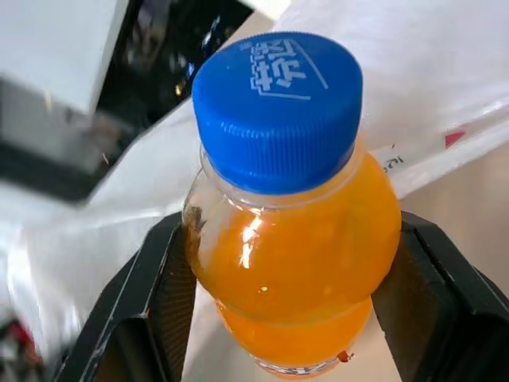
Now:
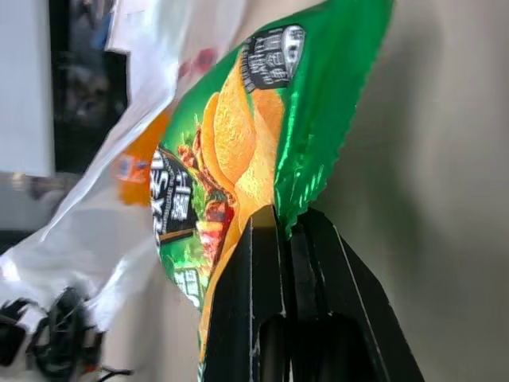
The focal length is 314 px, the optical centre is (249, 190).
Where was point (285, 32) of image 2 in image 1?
out of view
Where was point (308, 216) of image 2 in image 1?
on the gripper
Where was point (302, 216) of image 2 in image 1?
on the gripper
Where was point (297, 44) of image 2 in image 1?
out of view
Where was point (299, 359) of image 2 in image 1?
on the gripper
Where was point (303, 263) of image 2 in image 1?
on the gripper
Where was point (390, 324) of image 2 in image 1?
on the gripper
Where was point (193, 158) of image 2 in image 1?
out of view
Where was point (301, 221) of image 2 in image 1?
on the gripper
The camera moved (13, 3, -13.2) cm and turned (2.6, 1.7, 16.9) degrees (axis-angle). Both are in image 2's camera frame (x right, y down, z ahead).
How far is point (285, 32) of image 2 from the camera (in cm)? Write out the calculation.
Match in image 1: out of view, so can't triangulate
Depth ≈ 8.4 cm
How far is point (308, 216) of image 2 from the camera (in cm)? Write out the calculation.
Match in image 1: it moves with the camera, so can't triangulate
Depth ≈ 8.1 cm
